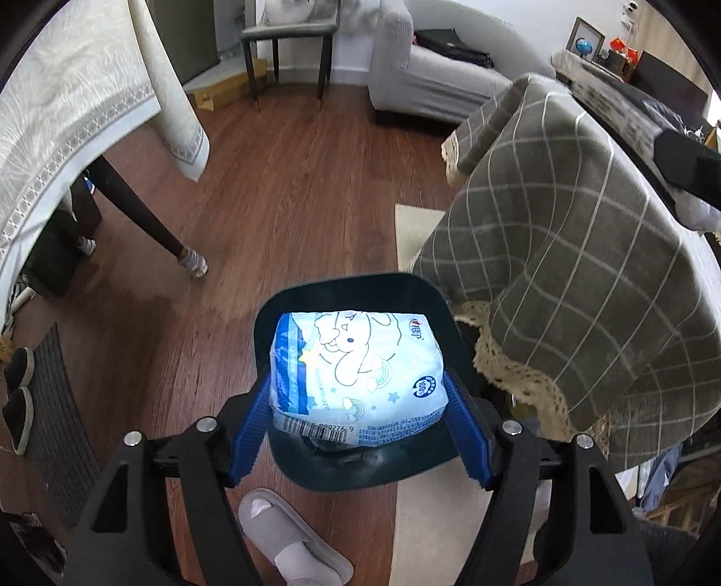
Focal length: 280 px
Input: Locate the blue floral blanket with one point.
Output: no blue floral blanket visible
Input: Which of the surface at (508, 184) and the surface at (380, 376) is the camera farther from?
Output: the surface at (508, 184)
Input: The wood floor located at (293, 180): more than 2000 millimetres from the lens or not? (Y/N)
Output: N
